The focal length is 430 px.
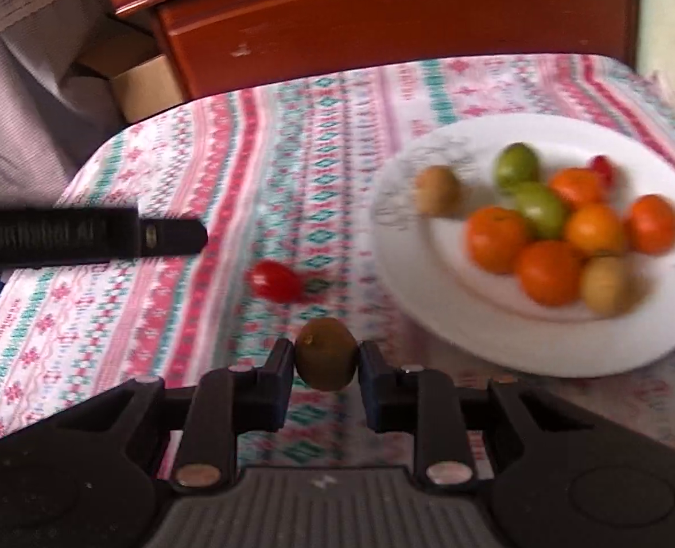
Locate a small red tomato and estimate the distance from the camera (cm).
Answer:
[602,167], 21.2 cm

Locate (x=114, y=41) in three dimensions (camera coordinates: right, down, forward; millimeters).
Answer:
(-362, -373, 548)

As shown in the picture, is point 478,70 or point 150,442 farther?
point 478,70

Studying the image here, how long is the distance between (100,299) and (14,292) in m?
0.110

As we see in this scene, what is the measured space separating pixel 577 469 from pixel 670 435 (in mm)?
125

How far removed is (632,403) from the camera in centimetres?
14.0

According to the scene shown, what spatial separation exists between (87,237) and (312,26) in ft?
0.945

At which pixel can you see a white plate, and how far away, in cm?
(529, 339), 16.3 cm

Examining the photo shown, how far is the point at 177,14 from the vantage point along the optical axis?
0.298 metres

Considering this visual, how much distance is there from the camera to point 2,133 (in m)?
0.398

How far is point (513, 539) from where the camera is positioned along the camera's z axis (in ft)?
0.142

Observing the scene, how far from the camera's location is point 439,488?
0.057 meters

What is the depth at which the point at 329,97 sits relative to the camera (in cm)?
34.5

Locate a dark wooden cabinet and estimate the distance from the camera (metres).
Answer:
[398, 7], 0.298 metres

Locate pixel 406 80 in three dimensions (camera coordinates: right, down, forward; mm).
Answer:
(60, -164, 334)

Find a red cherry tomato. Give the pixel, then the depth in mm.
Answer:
(274,280), 213 mm

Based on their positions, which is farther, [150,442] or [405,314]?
[405,314]

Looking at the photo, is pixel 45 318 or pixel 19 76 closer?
pixel 45 318

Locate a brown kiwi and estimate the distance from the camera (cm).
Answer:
(325, 361), 13.4 cm

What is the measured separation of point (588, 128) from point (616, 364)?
0.600 feet

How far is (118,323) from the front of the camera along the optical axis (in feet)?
0.764

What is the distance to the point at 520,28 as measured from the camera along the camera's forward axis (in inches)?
11.98
